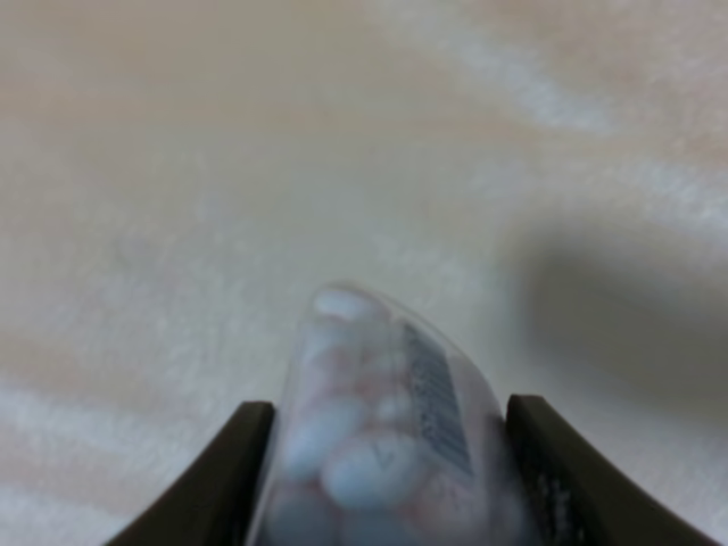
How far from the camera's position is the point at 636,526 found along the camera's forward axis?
3.02 inches

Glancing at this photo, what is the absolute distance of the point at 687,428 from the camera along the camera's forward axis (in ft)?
0.728

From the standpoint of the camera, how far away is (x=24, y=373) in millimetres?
223

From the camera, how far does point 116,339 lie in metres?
0.218

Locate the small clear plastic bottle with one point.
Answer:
(381, 438)

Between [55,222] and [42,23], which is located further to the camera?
[55,222]

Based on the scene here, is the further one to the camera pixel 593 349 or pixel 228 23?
pixel 593 349

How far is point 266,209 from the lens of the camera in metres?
0.200

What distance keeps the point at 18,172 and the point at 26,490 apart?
113 millimetres

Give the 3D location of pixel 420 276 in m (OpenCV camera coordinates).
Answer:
(0.016, 0.001, 0.206)

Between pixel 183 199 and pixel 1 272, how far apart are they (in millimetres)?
62

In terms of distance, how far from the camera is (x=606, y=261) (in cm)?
20.2

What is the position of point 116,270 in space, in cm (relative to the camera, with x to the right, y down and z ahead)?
(-7.5, -0.1, 20.9)

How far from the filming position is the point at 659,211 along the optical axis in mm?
196

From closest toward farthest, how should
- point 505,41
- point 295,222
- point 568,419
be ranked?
1. point 505,41
2. point 295,222
3. point 568,419

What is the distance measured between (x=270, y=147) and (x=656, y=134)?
105 millimetres

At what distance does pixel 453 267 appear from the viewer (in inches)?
8.05
